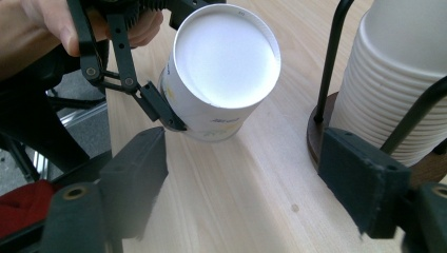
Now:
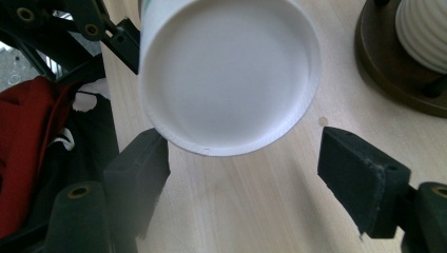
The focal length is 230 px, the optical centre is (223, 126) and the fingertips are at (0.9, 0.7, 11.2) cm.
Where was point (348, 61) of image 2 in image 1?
[305, 160]
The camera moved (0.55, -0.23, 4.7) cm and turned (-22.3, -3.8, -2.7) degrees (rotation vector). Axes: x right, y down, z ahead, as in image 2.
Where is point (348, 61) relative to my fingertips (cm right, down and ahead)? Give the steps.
Match in image 1: (305, 160)
Lens distortion: small
With the camera's turn undone = (305, 160) rotated by (22.3, 3.8, 2.7) degrees = (325, 73)
Shift in x = 325 - 348 = -23 px
Pixels from centre = 325 - 223 = 102 px
Depth = (focal length · move right - pixels from centre · move ahead) / shift = (230 · 0.55 - 102 · 4.7) / (-23) = (126.5 - 479.4) / (-23) = -352.9 / (-23) = 15.3 cm
Right of the camera = (x - centre x) · depth / focal length = (348 - 223) · 15.3 / 230 = 8.3 cm
Down from the camera = (y - centre y) · depth / focal length = (61 - 126) · 15.3 / 230 = -4.3 cm
Offset = (right, down, depth) - fingertips = (8.3, -4.3, 15.3) - (0.9, 0.7, 11.2) = (7.4, -5.0, 4.1) cm
Between the fingers? no
